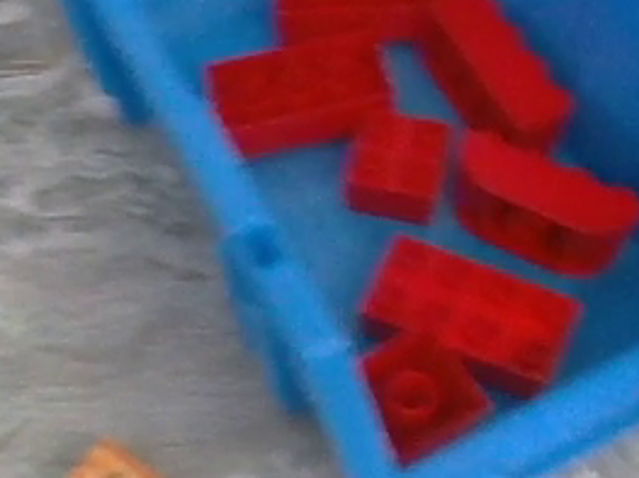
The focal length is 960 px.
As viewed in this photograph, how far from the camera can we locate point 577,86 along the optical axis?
13.22 inches

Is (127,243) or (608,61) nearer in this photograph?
(608,61)

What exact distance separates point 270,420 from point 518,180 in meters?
0.11

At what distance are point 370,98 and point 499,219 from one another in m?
0.06

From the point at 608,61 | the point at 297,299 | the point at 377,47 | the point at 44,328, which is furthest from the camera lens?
the point at 377,47

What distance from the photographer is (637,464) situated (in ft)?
1.02

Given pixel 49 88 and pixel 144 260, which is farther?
pixel 49 88

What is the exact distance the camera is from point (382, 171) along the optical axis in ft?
1.12

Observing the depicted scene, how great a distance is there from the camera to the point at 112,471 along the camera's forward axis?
300 mm

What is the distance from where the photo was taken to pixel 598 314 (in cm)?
33.4

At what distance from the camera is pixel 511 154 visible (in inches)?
12.89

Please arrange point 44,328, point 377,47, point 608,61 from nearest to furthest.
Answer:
1. point 608,61
2. point 44,328
3. point 377,47

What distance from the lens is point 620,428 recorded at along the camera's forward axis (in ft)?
0.94

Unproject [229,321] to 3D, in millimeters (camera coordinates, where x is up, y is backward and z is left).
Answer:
(-30, -341, 32)

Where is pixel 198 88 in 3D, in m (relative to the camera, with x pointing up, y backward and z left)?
(0.057, -0.375, 0.047)

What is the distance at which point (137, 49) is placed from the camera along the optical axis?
0.26 meters

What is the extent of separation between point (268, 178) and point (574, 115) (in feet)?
0.36

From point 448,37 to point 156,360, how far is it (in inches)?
6.07

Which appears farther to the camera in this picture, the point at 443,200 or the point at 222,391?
the point at 443,200

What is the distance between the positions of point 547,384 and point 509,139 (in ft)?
0.29

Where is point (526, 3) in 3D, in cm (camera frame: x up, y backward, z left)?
(7.8, -34.2, -6.9)

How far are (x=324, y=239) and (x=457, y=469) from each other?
0.394ft

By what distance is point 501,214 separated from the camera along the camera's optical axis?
0.33 meters
